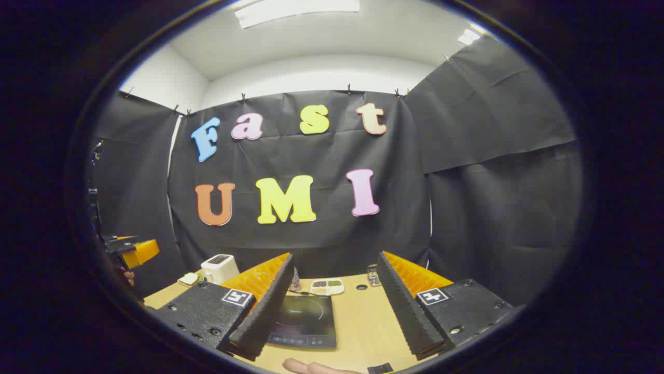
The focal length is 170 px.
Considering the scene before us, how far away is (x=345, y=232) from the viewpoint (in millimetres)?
966

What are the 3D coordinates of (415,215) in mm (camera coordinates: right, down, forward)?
(516, 178, 950)

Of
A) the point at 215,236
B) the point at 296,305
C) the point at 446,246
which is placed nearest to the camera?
the point at 296,305

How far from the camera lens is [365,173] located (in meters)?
1.01

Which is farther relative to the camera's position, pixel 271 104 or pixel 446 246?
pixel 271 104

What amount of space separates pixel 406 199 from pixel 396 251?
377 millimetres

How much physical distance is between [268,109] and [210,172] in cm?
67.4

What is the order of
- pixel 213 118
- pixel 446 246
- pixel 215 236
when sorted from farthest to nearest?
1. pixel 213 118
2. pixel 215 236
3. pixel 446 246

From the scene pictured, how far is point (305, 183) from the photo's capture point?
101.8 cm

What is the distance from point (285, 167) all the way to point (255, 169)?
0.668ft

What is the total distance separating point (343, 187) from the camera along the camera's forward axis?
3.322ft

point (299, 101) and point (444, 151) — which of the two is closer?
point (444, 151)

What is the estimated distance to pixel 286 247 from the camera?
0.94m

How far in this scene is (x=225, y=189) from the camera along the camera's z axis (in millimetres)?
922

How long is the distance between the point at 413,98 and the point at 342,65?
1.44 meters

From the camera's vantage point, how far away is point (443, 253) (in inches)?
30.38

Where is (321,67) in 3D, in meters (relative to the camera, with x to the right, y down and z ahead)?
(-0.163, -1.921, 1.675)

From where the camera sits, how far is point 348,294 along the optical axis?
0.61m

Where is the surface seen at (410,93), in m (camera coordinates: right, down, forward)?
(0.631, -0.908, 1.036)

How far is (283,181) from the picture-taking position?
3.307 ft

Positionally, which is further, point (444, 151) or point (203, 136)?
point (203, 136)

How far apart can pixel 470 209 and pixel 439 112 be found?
2.188ft

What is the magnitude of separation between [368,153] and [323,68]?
1.75m
